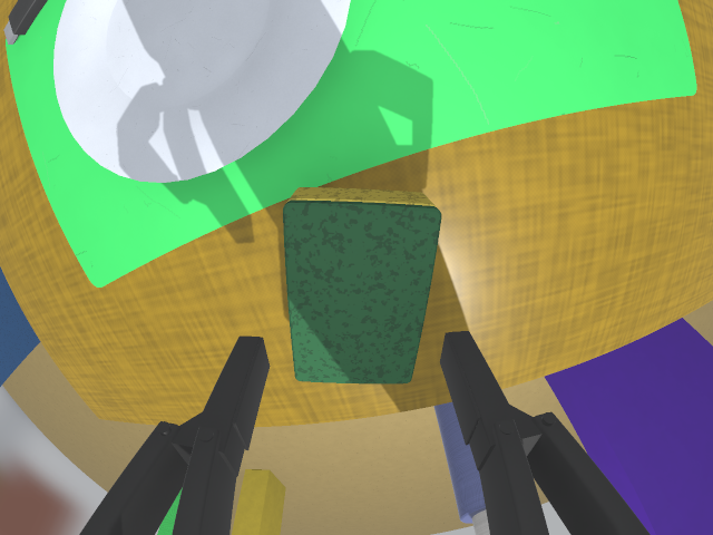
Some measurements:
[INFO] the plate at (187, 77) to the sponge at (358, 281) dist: 0.128 m
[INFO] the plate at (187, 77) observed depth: 0.117 m
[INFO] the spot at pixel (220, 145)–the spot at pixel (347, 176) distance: 0.062 m
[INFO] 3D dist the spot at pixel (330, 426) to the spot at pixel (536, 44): 1.876 m
